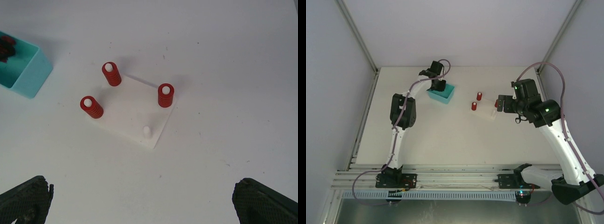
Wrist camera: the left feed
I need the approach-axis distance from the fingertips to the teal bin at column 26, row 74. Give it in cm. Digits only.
32.9
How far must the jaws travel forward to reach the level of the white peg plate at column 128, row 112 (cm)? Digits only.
31.0
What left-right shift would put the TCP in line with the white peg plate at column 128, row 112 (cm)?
2.3 to the left
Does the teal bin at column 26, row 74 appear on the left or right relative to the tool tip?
left
